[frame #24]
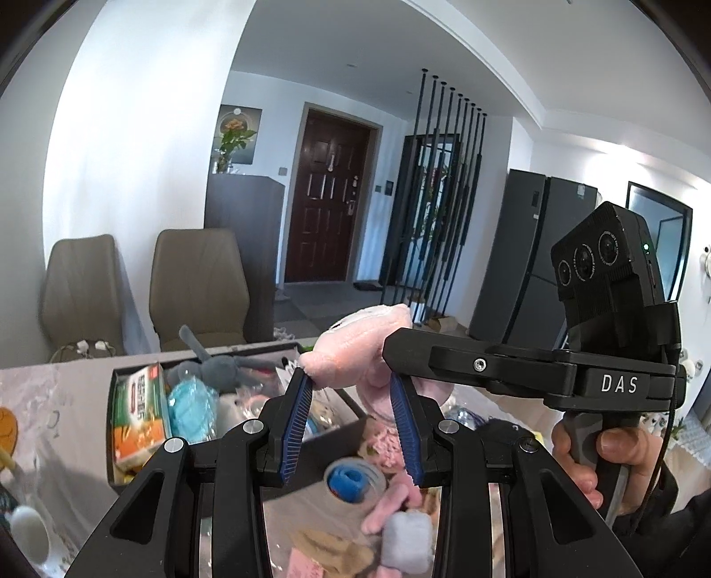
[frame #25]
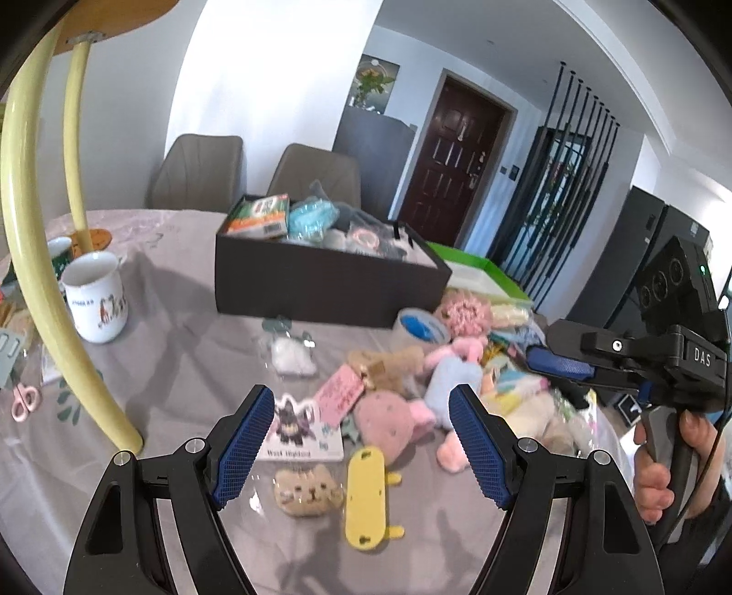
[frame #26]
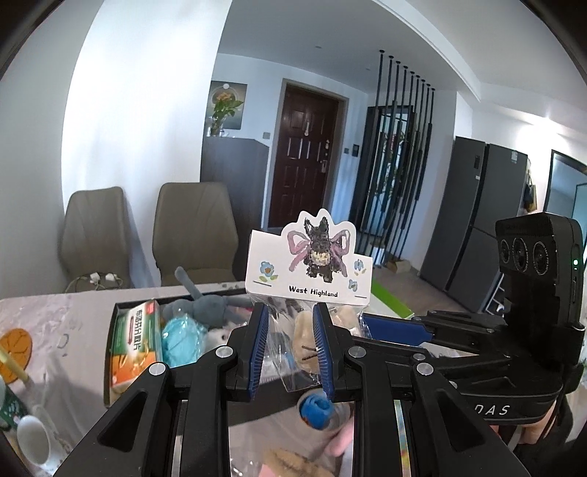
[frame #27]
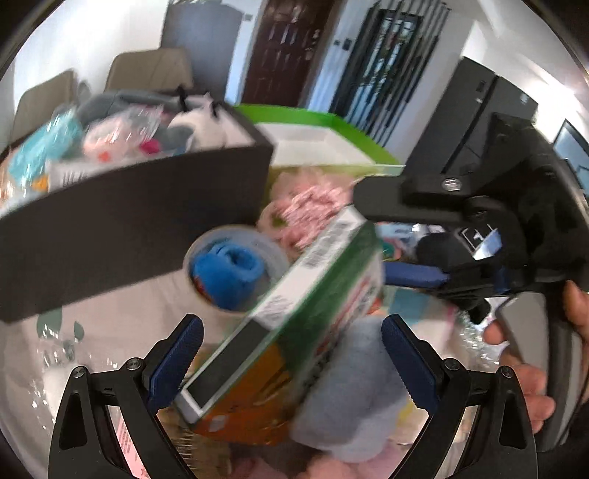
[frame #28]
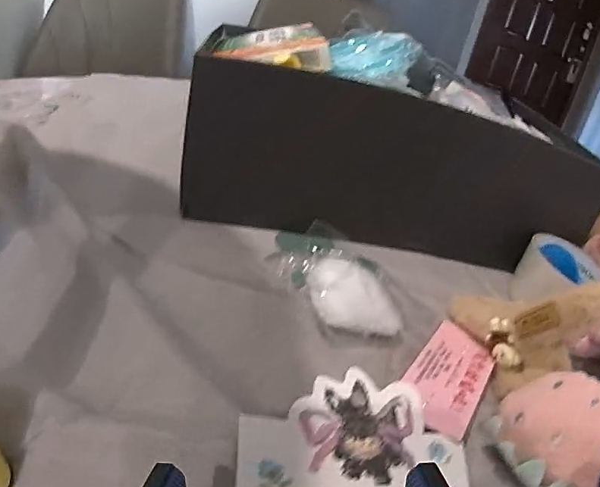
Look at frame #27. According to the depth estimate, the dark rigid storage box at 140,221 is 14.0 cm from the camera.
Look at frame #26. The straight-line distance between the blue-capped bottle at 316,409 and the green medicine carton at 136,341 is 26.9 cm.
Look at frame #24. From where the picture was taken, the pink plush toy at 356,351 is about 11.7 cm away.
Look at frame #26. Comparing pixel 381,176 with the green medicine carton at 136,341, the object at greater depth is pixel 381,176.
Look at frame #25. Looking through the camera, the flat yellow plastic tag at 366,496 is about 19.1 cm away.
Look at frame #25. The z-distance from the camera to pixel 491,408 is 27.8 cm.
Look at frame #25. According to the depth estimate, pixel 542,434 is 27.1 cm from the camera.
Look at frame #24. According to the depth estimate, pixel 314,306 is 271.2 cm from the camera.
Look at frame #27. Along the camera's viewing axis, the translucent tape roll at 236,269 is 17.0 cm out.
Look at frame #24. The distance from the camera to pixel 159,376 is 28.2 cm.
